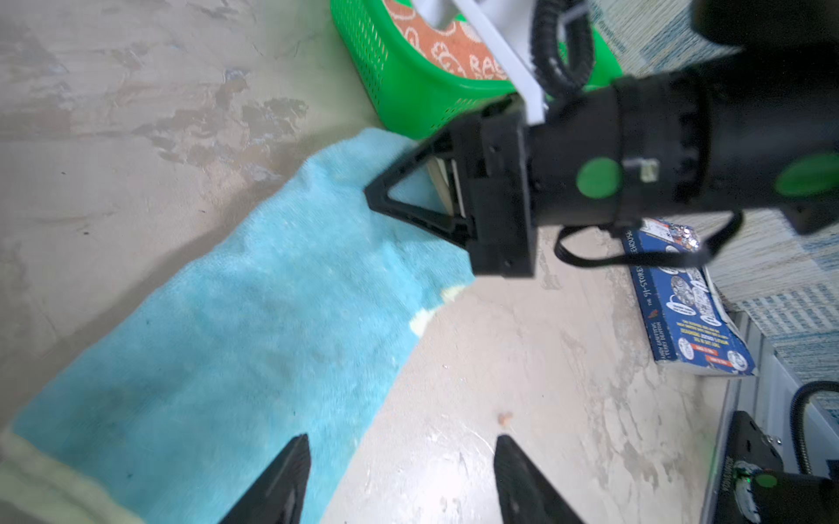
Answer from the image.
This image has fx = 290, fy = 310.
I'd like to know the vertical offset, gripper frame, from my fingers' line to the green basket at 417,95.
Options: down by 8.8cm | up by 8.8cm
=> up by 8.8cm
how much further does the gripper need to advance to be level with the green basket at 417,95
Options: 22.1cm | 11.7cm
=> 22.1cm
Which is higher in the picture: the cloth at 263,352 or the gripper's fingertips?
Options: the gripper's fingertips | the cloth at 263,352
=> the cloth at 263,352
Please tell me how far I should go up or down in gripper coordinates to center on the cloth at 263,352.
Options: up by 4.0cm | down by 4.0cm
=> down by 4.0cm
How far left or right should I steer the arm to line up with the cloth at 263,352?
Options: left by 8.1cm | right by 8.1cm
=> left by 8.1cm
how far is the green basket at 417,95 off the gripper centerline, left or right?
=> Right by 1.6cm
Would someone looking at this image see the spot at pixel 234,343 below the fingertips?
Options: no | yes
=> no
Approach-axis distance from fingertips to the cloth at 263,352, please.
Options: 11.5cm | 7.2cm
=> 7.2cm
